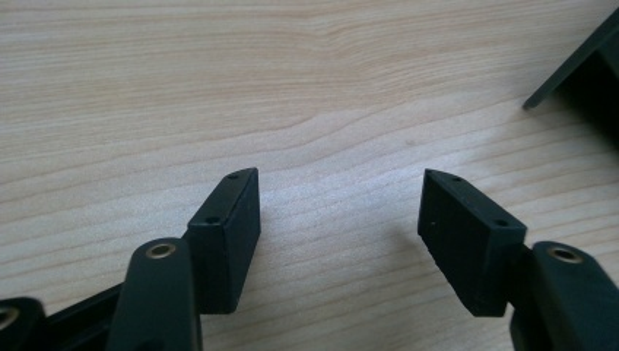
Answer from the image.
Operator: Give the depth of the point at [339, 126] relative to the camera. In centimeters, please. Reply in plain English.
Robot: The camera is separated from the point at [339, 126] by 13.4 cm.
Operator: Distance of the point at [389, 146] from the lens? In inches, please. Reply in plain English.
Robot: The point at [389, 146] lies at roughly 5.1 in from the camera.
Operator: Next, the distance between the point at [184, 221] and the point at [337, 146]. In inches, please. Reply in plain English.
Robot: The point at [337, 146] lies at a distance from the point at [184, 221] of about 2.5 in.
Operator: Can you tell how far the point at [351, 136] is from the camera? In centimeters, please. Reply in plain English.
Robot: The point at [351, 136] sits 13.2 cm from the camera.
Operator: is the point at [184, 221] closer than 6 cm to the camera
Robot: no
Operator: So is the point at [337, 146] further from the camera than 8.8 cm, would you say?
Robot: yes
